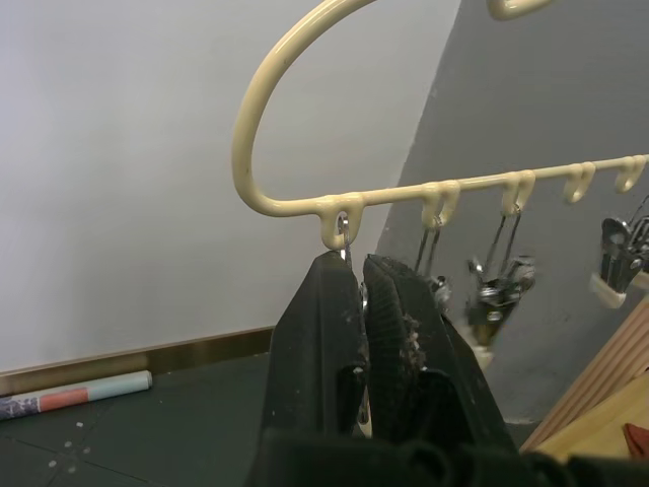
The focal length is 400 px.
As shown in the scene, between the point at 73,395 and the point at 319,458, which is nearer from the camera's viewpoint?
the point at 319,458

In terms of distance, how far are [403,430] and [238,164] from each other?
2.83 inches

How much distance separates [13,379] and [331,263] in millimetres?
1067

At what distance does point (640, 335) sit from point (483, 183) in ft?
1.549

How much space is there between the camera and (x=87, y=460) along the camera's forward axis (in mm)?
837

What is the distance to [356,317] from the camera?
2.74 inches

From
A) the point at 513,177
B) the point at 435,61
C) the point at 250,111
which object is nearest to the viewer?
the point at 250,111

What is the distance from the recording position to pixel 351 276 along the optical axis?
0.266 feet

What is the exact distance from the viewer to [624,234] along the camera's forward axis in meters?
0.197

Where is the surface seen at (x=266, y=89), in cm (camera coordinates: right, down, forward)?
(-1.4, -3.6, 9.3)

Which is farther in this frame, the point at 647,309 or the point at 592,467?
the point at 647,309

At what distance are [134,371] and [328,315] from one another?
3.521 ft

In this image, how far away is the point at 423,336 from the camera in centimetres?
6.7

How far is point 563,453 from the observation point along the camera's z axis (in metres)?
0.336

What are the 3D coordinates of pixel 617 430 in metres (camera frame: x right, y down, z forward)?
(0.270, 0.174, 0.363)

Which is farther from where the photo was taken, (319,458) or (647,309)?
(647,309)

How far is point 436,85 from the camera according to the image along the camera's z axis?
34.64 inches

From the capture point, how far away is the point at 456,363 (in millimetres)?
64

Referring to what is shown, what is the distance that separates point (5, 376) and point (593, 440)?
1057 mm

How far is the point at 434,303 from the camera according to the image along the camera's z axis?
7.3 cm

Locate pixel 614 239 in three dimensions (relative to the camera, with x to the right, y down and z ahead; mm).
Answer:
(152, -2, 207)

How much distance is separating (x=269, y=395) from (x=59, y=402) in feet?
3.502

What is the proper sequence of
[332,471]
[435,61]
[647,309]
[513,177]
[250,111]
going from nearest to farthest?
[332,471]
[250,111]
[513,177]
[647,309]
[435,61]
